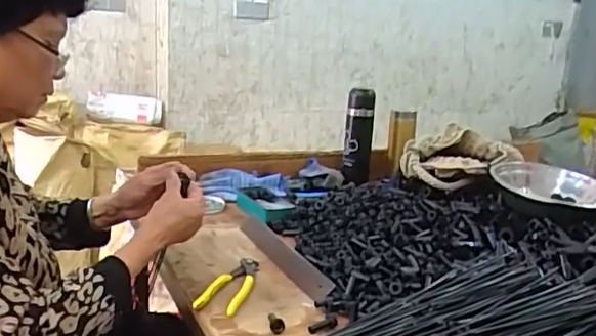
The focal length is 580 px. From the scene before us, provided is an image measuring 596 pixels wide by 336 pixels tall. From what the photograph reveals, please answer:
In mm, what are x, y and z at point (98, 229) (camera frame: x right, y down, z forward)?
(-328, 102, 949)

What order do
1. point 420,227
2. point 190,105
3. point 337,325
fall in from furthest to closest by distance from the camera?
point 190,105 → point 420,227 → point 337,325

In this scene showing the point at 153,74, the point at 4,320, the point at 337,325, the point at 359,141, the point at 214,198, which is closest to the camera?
the point at 4,320

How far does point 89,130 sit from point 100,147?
71 millimetres

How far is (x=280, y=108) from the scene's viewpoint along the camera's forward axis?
9.495 ft

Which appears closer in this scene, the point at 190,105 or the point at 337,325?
the point at 337,325

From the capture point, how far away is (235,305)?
2.481 feet

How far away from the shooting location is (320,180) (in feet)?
4.119

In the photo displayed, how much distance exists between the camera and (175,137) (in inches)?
85.69

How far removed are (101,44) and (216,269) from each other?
84.42 inches

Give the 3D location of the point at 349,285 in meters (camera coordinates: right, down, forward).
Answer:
(0.072, 0.163, 0.799)

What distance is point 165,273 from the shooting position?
2.899ft

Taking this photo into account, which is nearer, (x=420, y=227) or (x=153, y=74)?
(x=420, y=227)

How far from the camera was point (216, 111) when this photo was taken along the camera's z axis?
8.569 ft

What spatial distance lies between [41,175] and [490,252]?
1682 mm

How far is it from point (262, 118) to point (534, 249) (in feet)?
6.710

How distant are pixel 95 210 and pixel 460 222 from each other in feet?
2.017

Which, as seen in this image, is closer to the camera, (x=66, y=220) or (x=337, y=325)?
(x=337, y=325)

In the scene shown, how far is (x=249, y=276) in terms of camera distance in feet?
2.733

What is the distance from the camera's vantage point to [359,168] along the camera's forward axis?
1.335 meters

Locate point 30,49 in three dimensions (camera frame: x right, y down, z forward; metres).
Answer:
(-0.337, -0.149, 0.726)

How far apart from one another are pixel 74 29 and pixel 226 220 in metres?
1.794

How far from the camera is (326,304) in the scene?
768 millimetres
